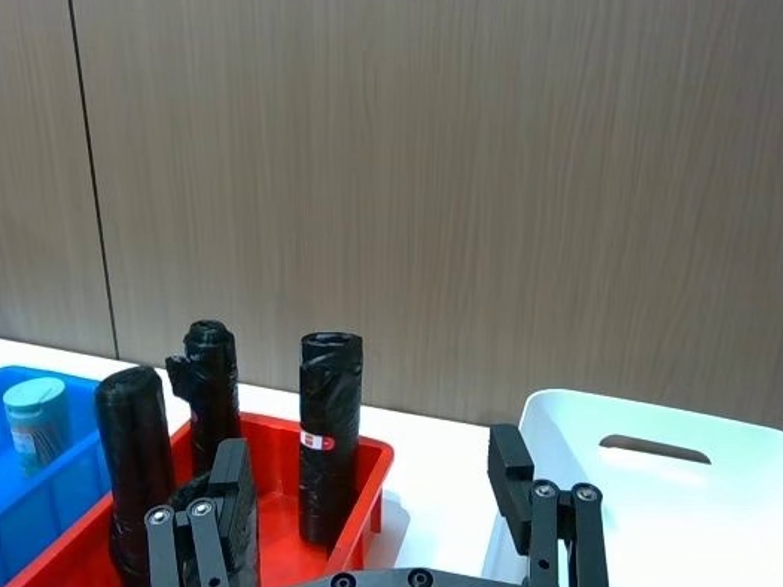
In the real world, how wide is the black roll at x=331, y=370? I need it in centimeters. Digits only.
Answer:
4.1
The black roll at x=331, y=370 length? I need it in centimeters. Digits only.
Answer:
16.4
If I'm looking through this camera, how far away is the lid at x=36, y=395? I need it in centimeters. Digits only.
Answer:
50.2
